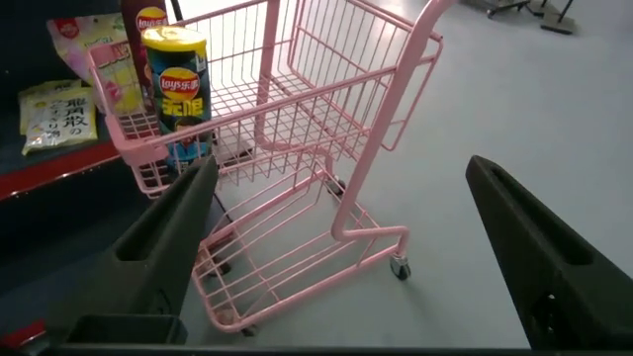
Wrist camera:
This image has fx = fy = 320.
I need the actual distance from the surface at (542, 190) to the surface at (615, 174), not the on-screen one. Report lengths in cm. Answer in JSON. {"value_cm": 41.5}
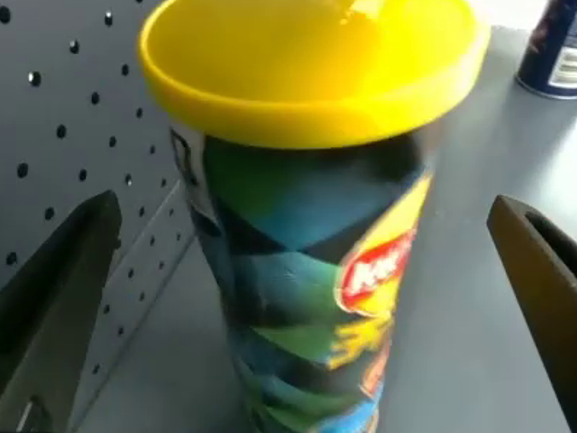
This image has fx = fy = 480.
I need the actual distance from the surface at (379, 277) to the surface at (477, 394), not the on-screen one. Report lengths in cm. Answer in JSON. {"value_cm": 15.4}
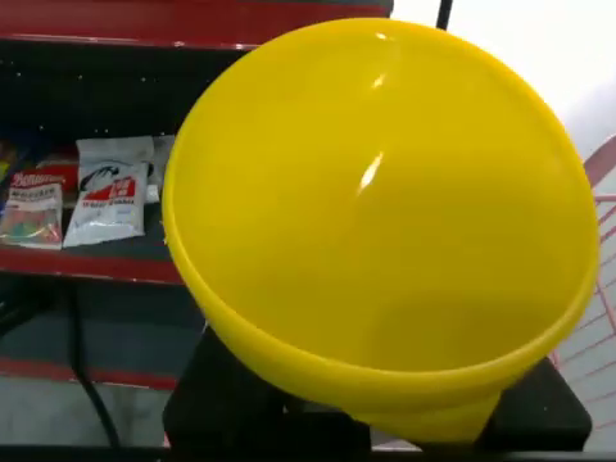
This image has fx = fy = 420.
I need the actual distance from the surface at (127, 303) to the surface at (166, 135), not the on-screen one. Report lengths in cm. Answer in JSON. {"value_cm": 45.6}
